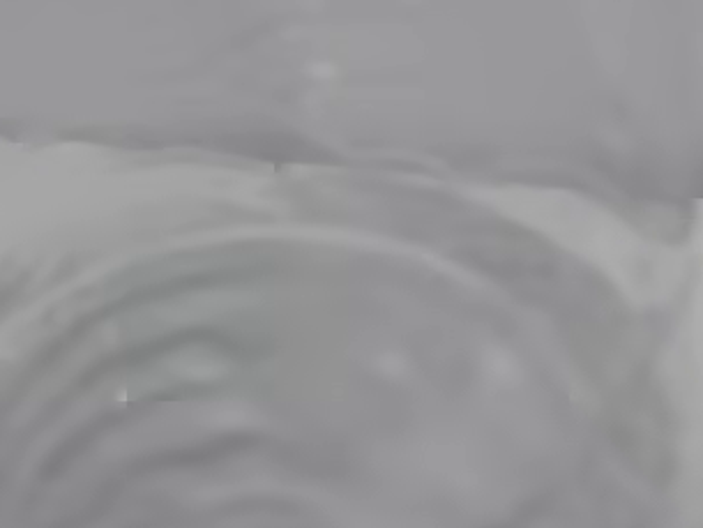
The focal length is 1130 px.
<question>How far off is the spot at pixel (489,35) from whoever took this picture, in centimeters? Number only.</question>
<answer>36.5</answer>
<question>How far away from the viewer does the spot at pixel (593,58) sit, in centimeters? Number only.</question>
<answer>35.5</answer>
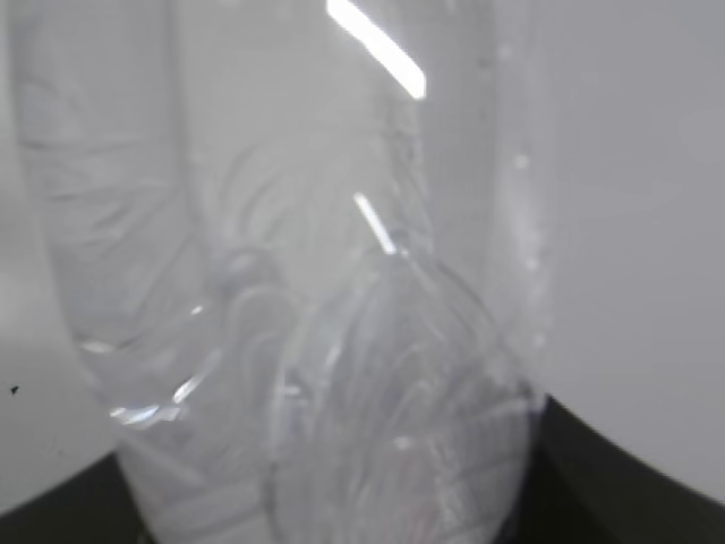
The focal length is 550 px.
<question>How far off is the spot at pixel (11,476) from whoever took this picture, in centimeters? Number only.</question>
<answer>18.6</answer>
<question>How far away from the viewer does the spot at pixel (83,440) sit, in centimeters? Number only.</question>
<answer>21.4</answer>
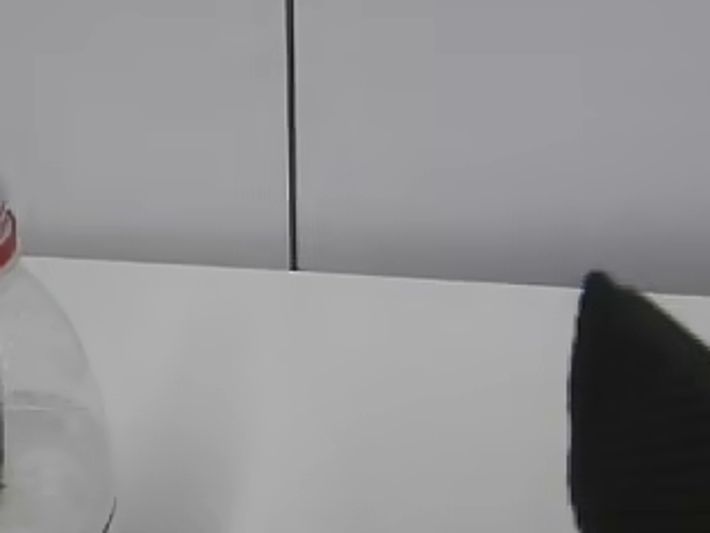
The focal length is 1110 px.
<question>How far off is the bottle near (19,463) from whoever took this picture, in centimeters? Number only.</question>
<answer>27.3</answer>
<question>How far away from the viewer does the spot at pixel (365,206) sit, in centimeters? Number only.</question>
<answer>60.5</answer>
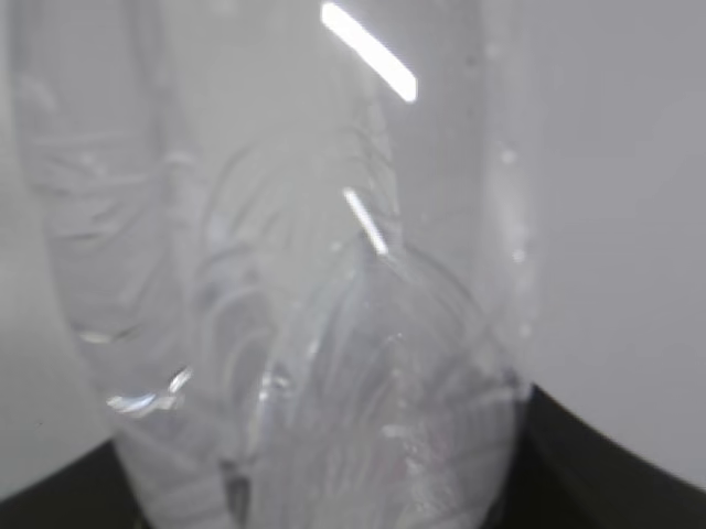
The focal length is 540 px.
<question>How far off is the spot at pixel (8,413) from whoever took this picture, in centimeters? Number only.</question>
<answer>18.8</answer>
<question>How far away from the viewer does the spot at pixel (10,435) sit, in centimeters? Number only.</question>
<answer>18.9</answer>
